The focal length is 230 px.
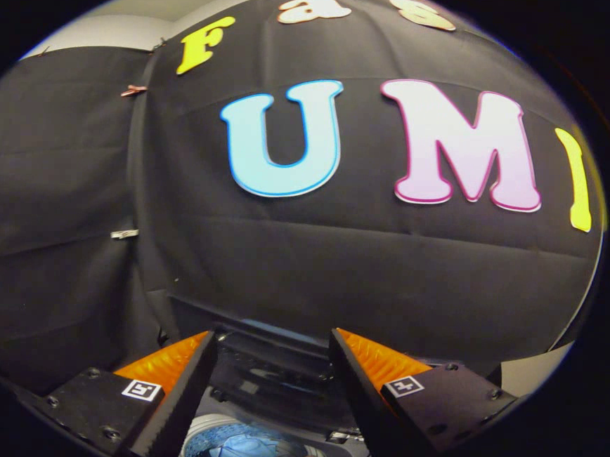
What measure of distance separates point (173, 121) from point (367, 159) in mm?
646

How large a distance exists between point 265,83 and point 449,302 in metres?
0.749

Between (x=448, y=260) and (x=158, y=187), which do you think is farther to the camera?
(x=158, y=187)

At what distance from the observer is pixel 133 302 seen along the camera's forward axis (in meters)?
0.710

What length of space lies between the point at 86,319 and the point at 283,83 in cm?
114.3

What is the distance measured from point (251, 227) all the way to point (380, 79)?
20.69 inches

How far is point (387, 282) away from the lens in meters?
0.464

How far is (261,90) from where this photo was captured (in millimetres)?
493

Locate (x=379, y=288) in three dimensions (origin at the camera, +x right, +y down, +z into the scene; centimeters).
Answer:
(16.6, 14.8, 47.3)

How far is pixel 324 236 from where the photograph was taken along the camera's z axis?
1.655 ft

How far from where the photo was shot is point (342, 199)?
18.81 inches

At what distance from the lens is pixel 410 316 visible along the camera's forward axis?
450 millimetres

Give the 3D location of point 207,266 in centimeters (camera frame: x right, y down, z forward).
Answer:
(-29.4, 13.1, 64.6)

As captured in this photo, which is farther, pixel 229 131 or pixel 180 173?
pixel 180 173

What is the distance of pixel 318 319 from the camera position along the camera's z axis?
0.536m

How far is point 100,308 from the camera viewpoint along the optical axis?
0.575 m

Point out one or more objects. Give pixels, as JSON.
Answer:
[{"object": "dark folded-up lid", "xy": [268, 361]}]

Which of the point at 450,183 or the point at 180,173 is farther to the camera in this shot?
the point at 180,173
